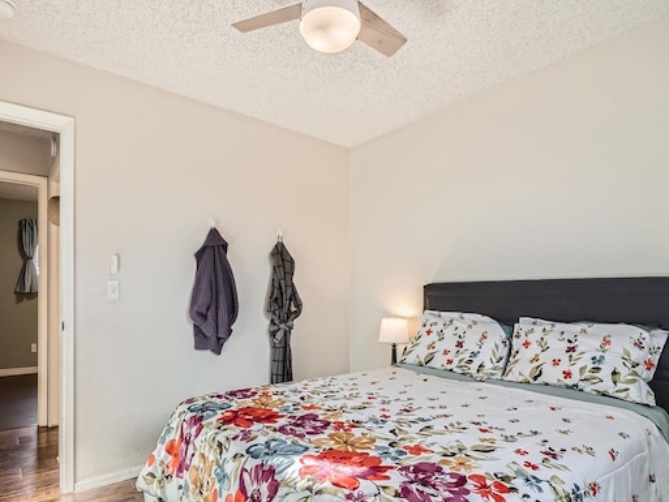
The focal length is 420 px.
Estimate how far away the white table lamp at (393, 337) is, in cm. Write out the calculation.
Edge pixels: (394, 316), (394, 365)
True size ≈ 38.7 cm
Apparent size = 365 − 316 = 49 px
Depth = focal length × true size ÷ apparent size = 420 × 38.7 ÷ 49 = 331.7 cm
